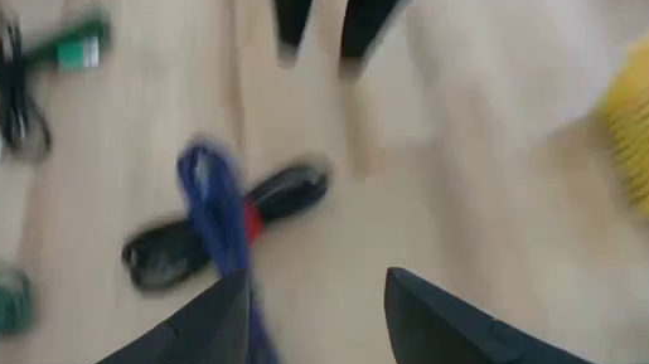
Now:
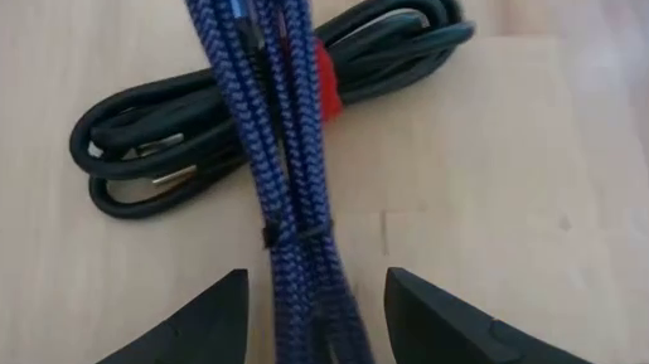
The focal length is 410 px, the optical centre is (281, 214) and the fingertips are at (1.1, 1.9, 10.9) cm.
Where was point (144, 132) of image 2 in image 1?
[159, 248]
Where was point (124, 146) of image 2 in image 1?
[148, 256]
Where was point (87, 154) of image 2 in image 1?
[129, 261]
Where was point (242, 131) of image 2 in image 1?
[209, 247]
